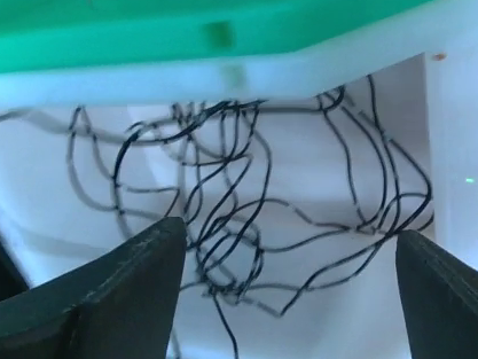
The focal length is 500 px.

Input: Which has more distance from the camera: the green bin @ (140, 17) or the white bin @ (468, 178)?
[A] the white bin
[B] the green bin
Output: [A] the white bin
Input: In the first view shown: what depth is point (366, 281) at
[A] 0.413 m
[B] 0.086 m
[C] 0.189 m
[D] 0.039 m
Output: [C] 0.189 m
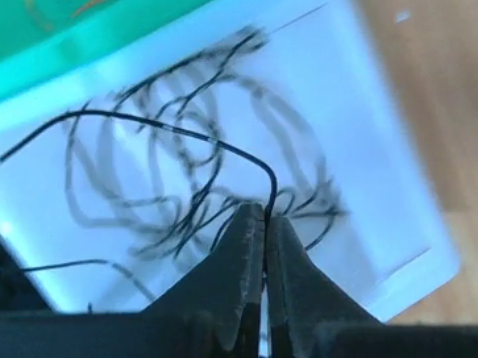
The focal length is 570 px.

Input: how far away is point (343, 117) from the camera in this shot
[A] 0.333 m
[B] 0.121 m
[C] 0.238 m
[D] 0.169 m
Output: [D] 0.169 m
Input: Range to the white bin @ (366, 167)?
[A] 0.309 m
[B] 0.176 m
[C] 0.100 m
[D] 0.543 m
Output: [B] 0.176 m
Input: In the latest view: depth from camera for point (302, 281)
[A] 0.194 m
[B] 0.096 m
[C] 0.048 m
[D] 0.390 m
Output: [B] 0.096 m
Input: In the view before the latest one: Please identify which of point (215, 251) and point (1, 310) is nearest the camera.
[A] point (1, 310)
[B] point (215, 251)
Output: [A] point (1, 310)
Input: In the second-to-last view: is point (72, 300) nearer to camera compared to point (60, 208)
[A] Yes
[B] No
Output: [A] Yes
